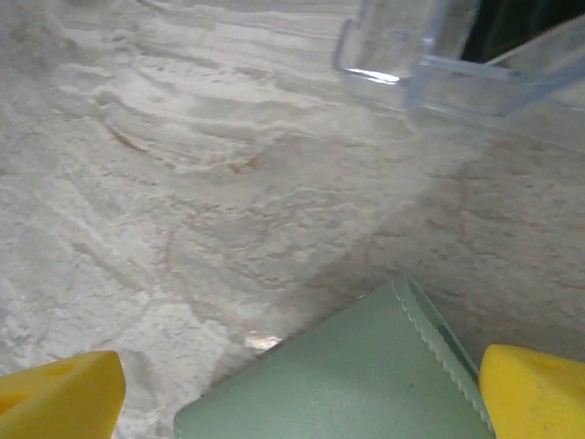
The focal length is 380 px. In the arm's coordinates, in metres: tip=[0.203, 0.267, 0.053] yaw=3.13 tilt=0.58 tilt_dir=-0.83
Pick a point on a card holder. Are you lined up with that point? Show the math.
Card holder: at (346, 388)
Where the gripper would land: (330, 341)
Gap right in the picture: about 0.005 m
Gap up in the picture: about -0.013 m
Picture right, in the arm's axes = (cos(yaw), sin(yaw)) = (cos(3.13), sin(3.13)) = (-1.000, 0.012)
Picture up, in the arm's axes = (-sin(yaw), cos(yaw)) = (-0.012, -1.000)
Move = gap right * picture right + gap up * picture up = 0.005 * (-1.000, 0.012) + (-0.013) * (-0.012, -1.000) = (-0.005, 0.013) m
Target = tip + move = (0.203, 0.267) + (-0.005, 0.013) = (0.198, 0.280) m
Length of the move = sqrt((-0.005)^2 + 0.013^2) = 0.014 m
Lined up (within 0.02 m)? 0.014 < 0.02, so yes
